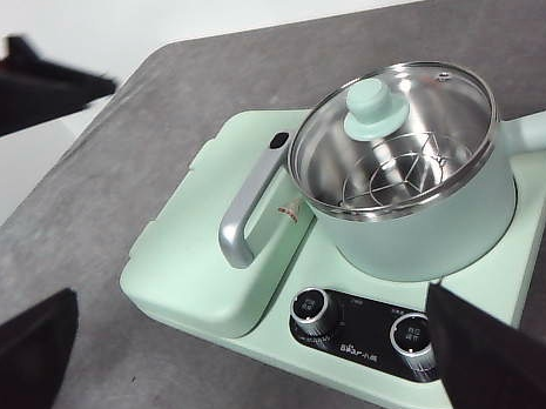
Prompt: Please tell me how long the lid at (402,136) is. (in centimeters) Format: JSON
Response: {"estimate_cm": 15}

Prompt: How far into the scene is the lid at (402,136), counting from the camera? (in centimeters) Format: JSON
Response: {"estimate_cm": 39}

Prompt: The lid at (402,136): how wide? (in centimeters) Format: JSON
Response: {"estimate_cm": 10}

